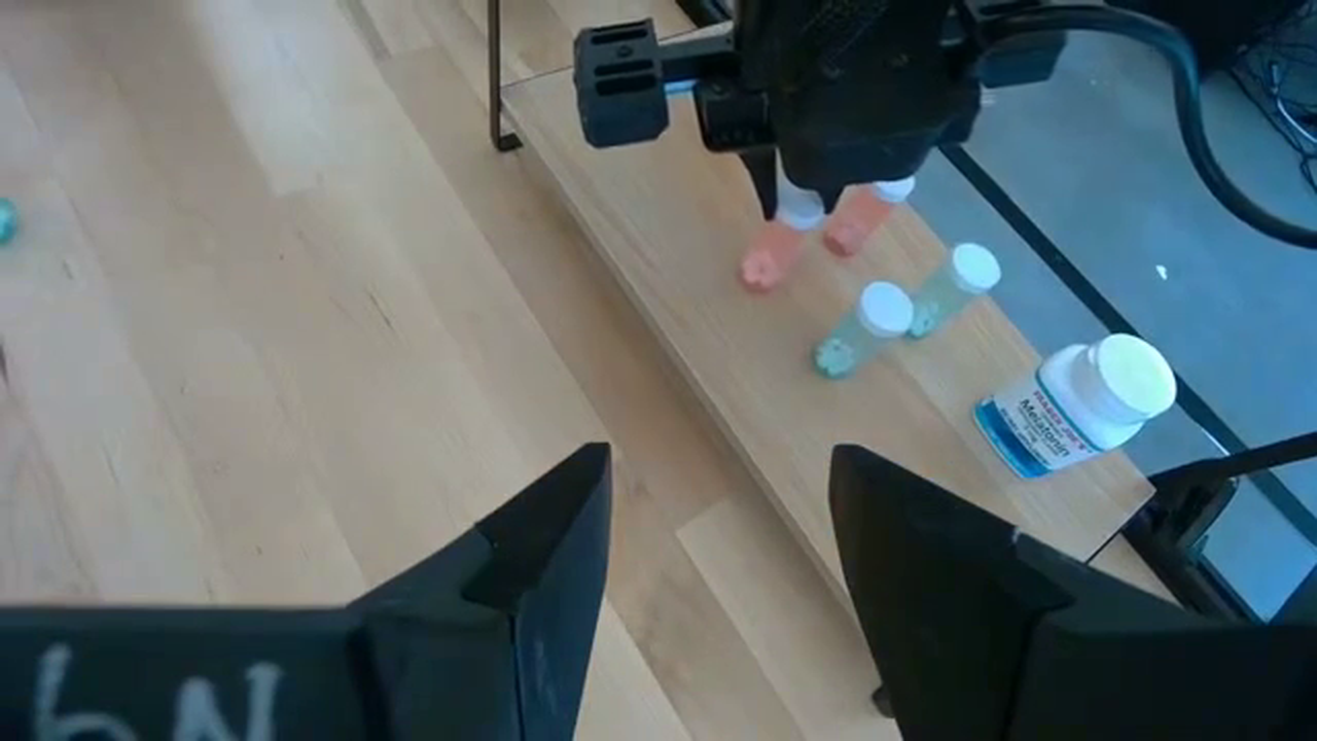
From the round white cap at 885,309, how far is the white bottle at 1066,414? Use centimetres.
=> 10.0 centimetres or so.
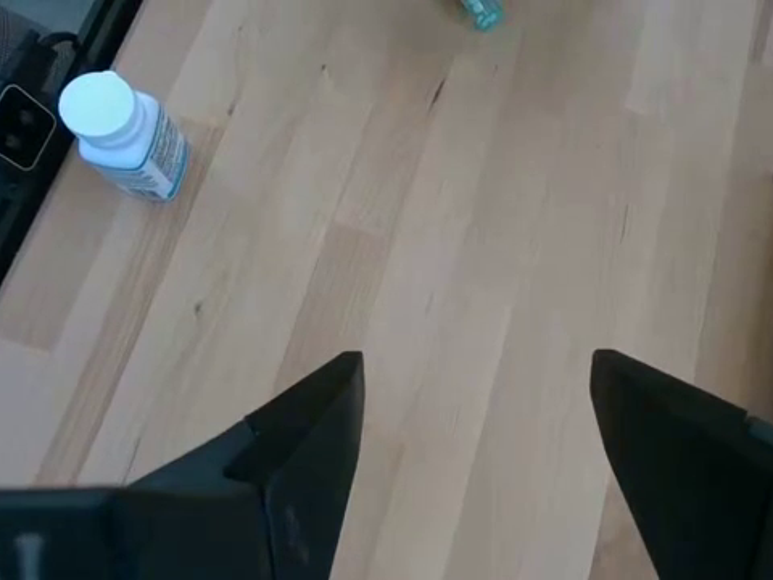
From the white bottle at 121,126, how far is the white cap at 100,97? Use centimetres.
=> 2.1 centimetres or so.
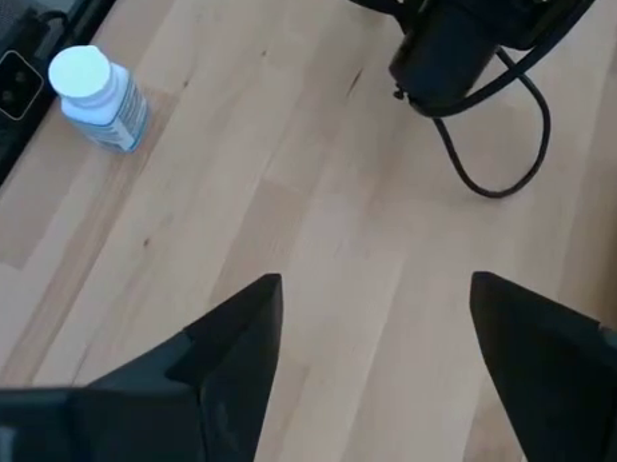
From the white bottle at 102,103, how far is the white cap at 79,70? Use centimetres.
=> 2.5 centimetres or so.
